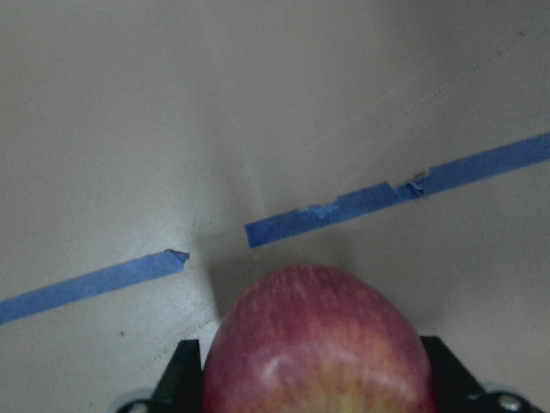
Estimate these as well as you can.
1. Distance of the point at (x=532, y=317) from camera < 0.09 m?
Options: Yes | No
No
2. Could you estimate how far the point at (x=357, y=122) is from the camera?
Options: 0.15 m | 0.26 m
0.15 m
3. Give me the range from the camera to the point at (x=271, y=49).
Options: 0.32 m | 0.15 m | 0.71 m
0.15 m
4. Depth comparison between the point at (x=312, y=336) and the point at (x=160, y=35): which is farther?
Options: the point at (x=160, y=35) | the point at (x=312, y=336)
the point at (x=160, y=35)
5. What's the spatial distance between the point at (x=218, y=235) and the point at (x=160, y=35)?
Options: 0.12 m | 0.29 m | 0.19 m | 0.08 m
0.08 m
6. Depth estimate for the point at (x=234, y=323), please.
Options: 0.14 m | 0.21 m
0.14 m
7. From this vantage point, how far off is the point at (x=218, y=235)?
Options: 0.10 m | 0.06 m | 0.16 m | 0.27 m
0.16 m
